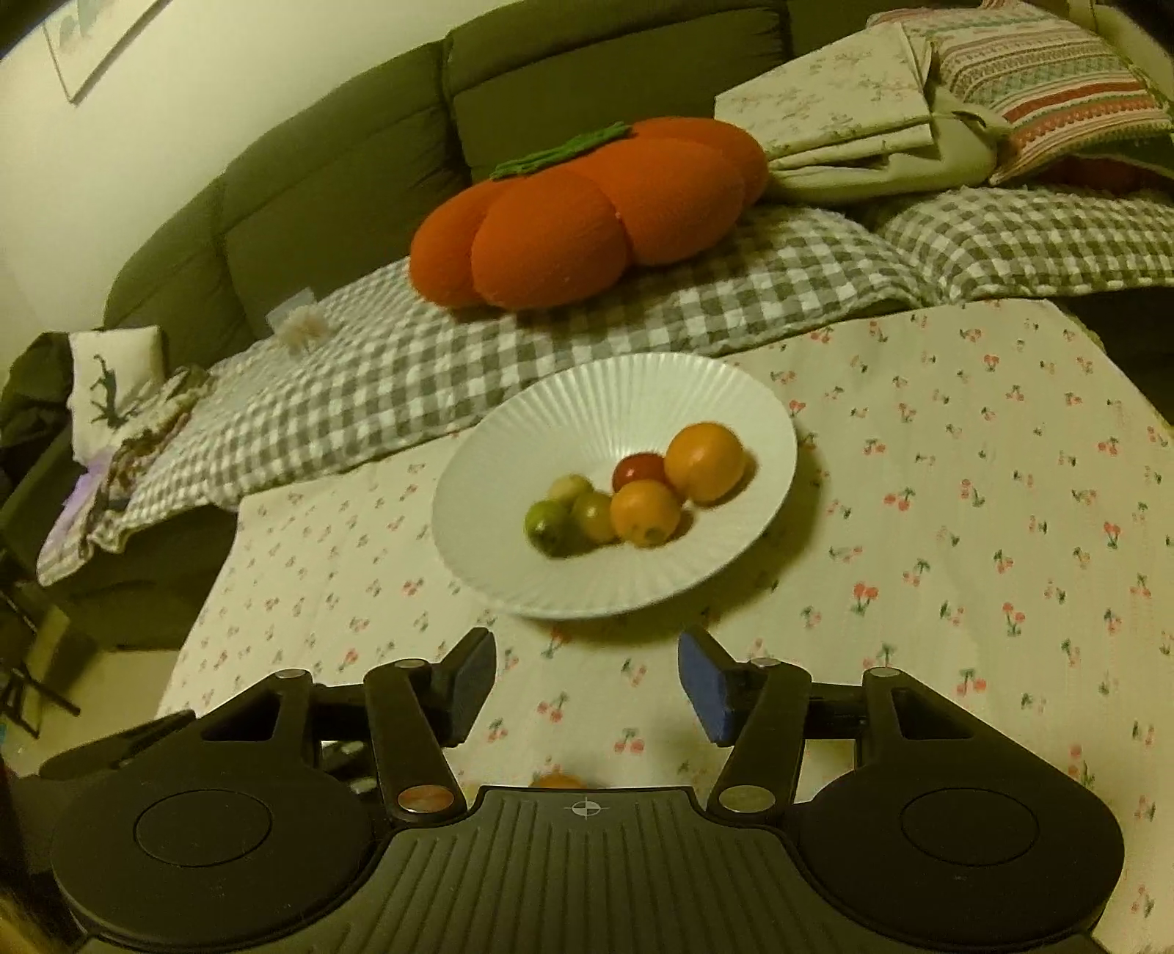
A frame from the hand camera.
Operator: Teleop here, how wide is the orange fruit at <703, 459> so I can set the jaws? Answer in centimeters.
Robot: 4.0 cm
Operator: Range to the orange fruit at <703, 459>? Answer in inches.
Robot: 10.6 in
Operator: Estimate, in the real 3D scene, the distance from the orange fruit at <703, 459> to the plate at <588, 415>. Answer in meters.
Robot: 0.120 m
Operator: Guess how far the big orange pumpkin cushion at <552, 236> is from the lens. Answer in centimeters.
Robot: 37.4 cm
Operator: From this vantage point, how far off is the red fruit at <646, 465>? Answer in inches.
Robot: 11.6 in
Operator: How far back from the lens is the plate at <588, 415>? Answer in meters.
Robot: 0.367 m
